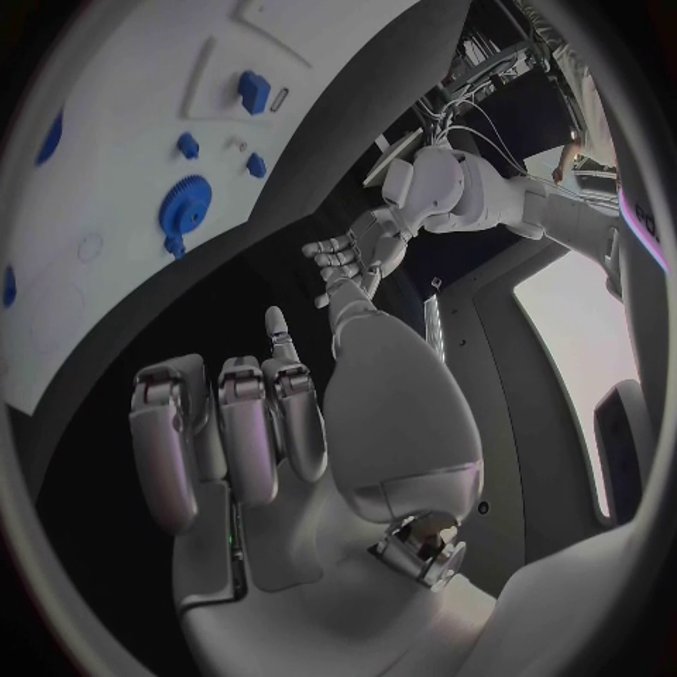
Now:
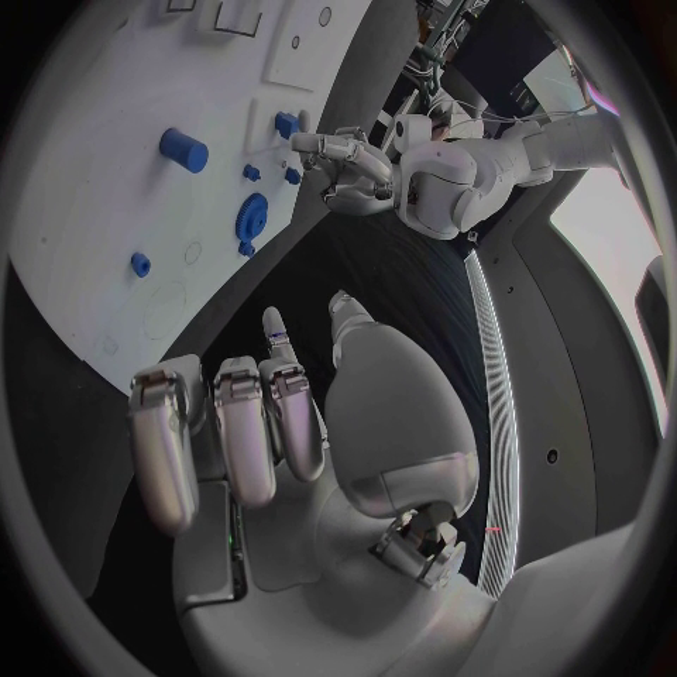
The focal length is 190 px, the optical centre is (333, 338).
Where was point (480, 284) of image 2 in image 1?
[435, 328]
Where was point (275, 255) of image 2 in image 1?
[222, 254]
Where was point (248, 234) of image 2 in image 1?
[175, 229]
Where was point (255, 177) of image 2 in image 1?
[192, 153]
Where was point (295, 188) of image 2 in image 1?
[258, 181]
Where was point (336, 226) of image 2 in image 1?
[304, 233]
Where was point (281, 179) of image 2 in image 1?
[238, 166]
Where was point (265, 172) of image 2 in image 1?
[210, 151]
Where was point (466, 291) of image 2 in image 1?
[420, 332]
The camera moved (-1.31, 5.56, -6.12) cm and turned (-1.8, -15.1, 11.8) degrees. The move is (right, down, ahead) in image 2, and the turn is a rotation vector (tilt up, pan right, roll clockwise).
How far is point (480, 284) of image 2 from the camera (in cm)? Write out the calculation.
Match in image 1: (435, 328)
Lens distortion: too large to triangulate
Depth ≈ 194.4 cm
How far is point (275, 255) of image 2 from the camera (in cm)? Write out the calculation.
Match in image 1: (222, 254)
Lens distortion: too large to triangulate
Depth ≈ 44.0 cm
